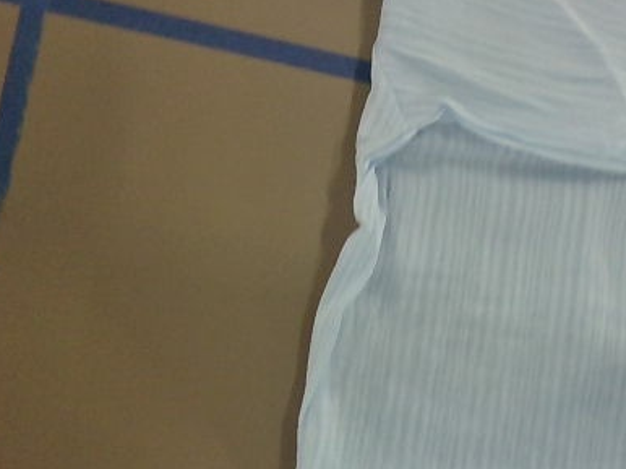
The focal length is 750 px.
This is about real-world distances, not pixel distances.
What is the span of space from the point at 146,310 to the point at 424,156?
129 millimetres

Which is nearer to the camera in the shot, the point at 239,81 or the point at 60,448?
the point at 60,448

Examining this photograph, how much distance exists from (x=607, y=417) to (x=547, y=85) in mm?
149

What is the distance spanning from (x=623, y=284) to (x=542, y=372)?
5.6 cm

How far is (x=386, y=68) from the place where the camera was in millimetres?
316

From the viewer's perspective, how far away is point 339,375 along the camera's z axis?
0.304m

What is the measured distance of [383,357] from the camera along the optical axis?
308 mm

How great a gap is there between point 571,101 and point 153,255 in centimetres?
19.3

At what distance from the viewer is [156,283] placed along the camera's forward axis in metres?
0.300

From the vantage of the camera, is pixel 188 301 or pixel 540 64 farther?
pixel 540 64

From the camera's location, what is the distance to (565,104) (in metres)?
0.330

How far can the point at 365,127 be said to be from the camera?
12.23 inches

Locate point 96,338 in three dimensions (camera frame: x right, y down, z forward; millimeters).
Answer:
(-81, 39, 295)

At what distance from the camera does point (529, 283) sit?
320 millimetres

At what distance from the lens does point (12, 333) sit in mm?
291

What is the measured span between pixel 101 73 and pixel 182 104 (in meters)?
0.033

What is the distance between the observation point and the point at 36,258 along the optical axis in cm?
29.5

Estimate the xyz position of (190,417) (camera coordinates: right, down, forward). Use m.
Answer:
(-0.047, 0.070, 0.296)

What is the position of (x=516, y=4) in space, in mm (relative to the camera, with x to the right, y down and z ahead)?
(92, -105, 336)

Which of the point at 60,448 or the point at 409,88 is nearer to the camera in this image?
the point at 60,448

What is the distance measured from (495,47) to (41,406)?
0.235m
